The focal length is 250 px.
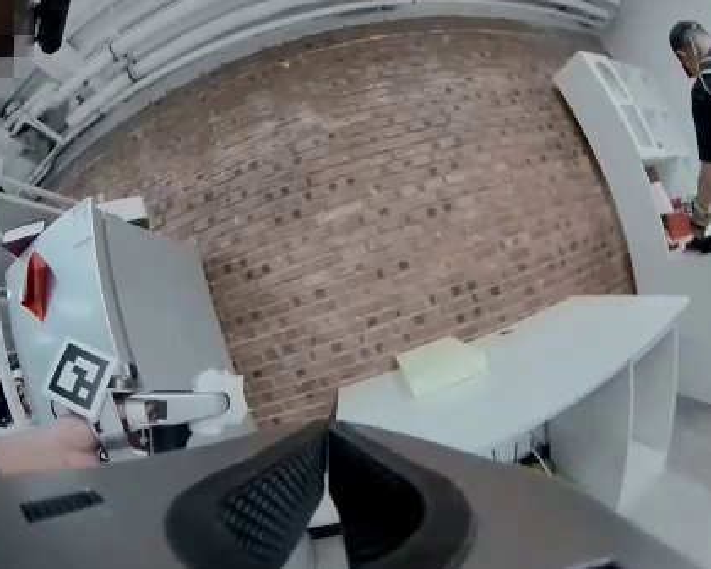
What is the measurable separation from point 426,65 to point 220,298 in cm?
156.1

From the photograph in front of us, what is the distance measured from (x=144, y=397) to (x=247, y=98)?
1397 mm

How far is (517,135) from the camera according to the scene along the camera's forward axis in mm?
1107

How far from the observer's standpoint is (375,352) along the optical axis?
3.347 ft

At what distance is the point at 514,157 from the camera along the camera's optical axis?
1.098m

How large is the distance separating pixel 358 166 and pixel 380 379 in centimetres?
89.4

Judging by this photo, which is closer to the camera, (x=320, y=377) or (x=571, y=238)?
(x=320, y=377)

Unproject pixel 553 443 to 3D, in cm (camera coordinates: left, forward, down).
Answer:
(-92.5, 89.7, 71.3)

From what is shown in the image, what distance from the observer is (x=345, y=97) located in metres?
1.075

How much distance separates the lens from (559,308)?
99.7cm

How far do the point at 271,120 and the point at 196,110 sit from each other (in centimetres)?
44.5

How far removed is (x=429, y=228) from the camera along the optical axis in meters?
1.056

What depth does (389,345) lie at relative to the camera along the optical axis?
1024mm

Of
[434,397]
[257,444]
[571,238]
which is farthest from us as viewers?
[571,238]

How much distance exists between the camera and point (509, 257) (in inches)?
42.06

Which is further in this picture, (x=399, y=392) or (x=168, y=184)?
(x=168, y=184)

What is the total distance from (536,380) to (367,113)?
1224 mm

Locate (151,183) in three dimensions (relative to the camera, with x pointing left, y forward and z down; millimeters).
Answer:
(1015, 1014, -526)

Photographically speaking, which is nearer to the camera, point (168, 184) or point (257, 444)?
point (257, 444)

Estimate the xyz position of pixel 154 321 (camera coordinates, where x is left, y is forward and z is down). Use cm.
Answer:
(53.5, 56.1, 9.6)

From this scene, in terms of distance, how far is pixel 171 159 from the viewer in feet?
3.362

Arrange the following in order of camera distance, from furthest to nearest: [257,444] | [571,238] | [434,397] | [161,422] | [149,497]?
1. [571,238]
2. [434,397]
3. [161,422]
4. [257,444]
5. [149,497]

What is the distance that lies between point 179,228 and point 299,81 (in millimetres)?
929
